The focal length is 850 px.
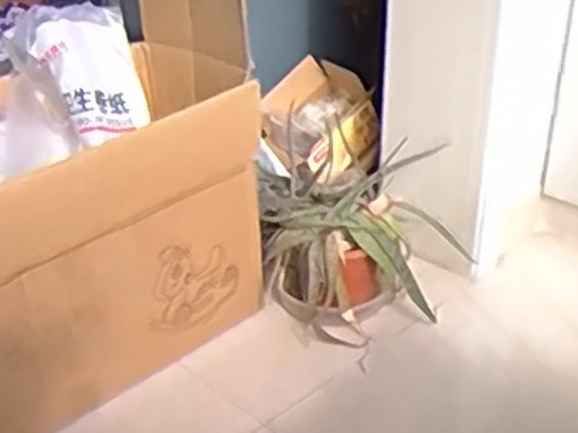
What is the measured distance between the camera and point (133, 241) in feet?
4.381

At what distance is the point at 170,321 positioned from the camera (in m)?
1.475

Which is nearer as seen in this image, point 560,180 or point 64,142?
point 64,142

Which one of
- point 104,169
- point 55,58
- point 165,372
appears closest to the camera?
point 104,169

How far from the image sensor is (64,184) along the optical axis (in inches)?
46.01

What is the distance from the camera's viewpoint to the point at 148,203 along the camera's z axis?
1317mm

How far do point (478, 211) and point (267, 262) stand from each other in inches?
16.87

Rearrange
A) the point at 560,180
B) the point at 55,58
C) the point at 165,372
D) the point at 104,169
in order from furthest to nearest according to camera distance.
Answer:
the point at 560,180 → the point at 165,372 → the point at 55,58 → the point at 104,169

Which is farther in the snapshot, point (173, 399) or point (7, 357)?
point (173, 399)

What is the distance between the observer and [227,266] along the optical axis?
5.003 ft

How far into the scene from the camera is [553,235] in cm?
187.4

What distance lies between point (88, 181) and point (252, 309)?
52.0 cm

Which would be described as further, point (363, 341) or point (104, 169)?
point (363, 341)

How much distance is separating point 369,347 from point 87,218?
60.0cm

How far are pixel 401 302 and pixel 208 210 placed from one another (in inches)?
16.83

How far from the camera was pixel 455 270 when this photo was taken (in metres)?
1.755

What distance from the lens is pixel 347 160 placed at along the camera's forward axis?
1.969 meters

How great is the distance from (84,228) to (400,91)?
0.700 m

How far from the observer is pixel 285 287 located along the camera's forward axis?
169.4 centimetres

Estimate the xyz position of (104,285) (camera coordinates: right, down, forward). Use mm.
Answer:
(-294, 109, 1335)

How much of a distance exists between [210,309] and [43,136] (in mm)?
424

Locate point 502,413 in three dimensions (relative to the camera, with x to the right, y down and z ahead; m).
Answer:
(0.442, 0.413, 1.812)

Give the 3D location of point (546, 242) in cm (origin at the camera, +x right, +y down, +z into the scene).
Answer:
(54.4, 5.7, 187.2)
